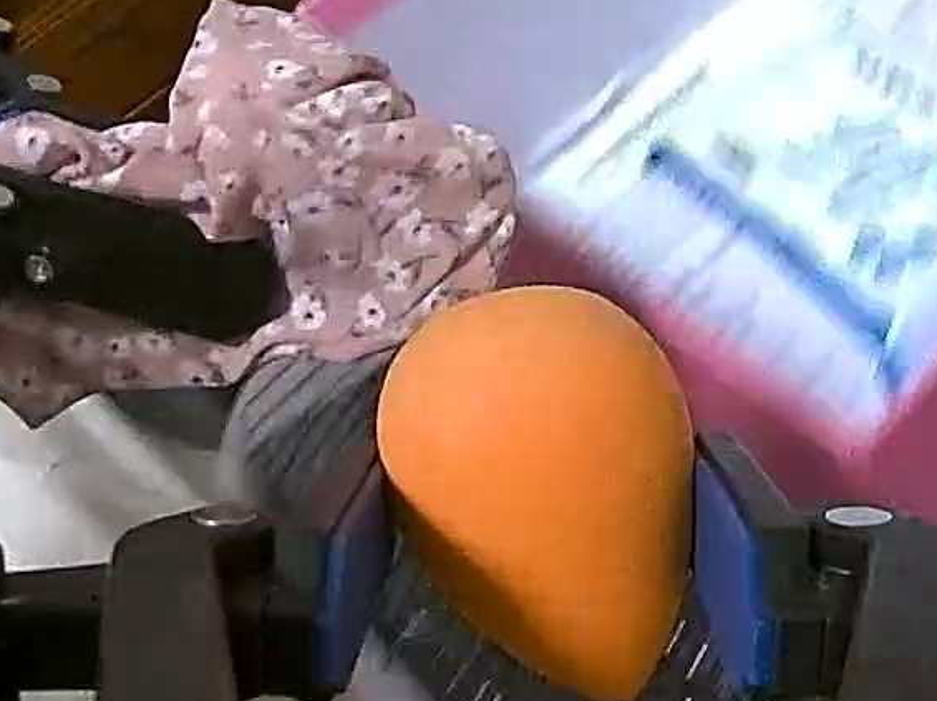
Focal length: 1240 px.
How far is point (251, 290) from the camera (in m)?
0.189
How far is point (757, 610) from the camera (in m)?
0.103
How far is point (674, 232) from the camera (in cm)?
36.8
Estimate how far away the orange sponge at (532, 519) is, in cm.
14.2
